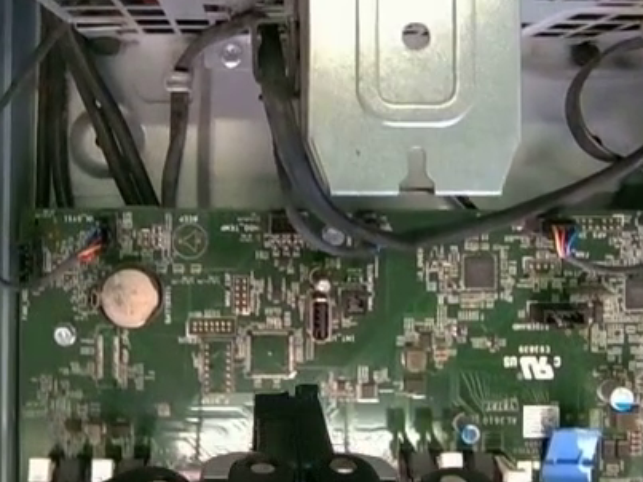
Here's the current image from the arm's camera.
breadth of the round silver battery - 22 millimeters
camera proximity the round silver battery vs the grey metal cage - the grey metal cage
